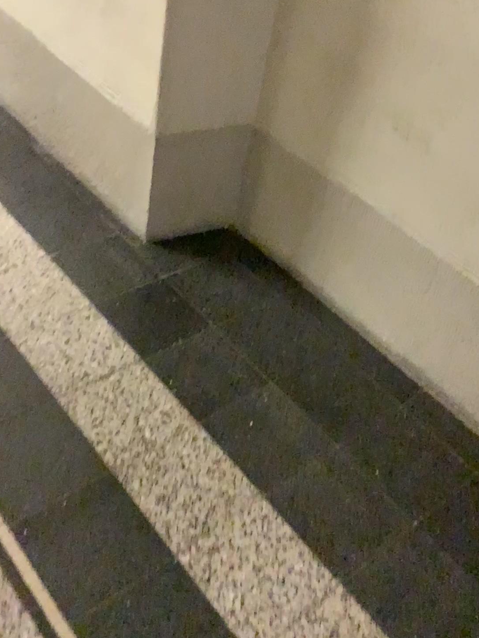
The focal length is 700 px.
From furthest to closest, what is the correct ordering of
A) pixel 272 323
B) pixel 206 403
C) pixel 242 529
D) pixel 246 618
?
pixel 272 323 > pixel 206 403 > pixel 242 529 > pixel 246 618

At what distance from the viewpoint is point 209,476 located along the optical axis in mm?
1323

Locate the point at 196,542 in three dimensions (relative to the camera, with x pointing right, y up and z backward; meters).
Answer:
(-0.07, -0.39, -1.22)

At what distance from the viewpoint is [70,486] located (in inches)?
49.5

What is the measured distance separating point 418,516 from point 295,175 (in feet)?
2.67

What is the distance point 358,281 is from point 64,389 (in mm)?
706

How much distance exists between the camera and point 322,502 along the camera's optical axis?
1320 mm

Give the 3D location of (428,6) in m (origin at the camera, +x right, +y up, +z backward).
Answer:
(0.34, 0.56, -1.25)

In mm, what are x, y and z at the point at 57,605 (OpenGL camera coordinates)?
(-284, -447, -1102)

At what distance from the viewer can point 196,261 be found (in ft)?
5.83

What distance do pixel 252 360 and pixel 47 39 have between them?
3.38 feet

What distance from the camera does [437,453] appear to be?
1.45 meters

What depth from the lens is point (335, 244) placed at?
1.65 m

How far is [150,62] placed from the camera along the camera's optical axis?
149 cm

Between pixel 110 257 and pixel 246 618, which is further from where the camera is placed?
pixel 110 257

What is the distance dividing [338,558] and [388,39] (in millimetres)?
968

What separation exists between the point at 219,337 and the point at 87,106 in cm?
72

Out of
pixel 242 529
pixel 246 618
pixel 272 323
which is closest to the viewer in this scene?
pixel 246 618

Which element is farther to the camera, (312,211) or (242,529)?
(312,211)

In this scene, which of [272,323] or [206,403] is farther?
[272,323]

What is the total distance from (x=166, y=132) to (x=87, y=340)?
51 centimetres

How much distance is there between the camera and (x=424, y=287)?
1489 millimetres

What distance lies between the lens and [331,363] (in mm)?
1586
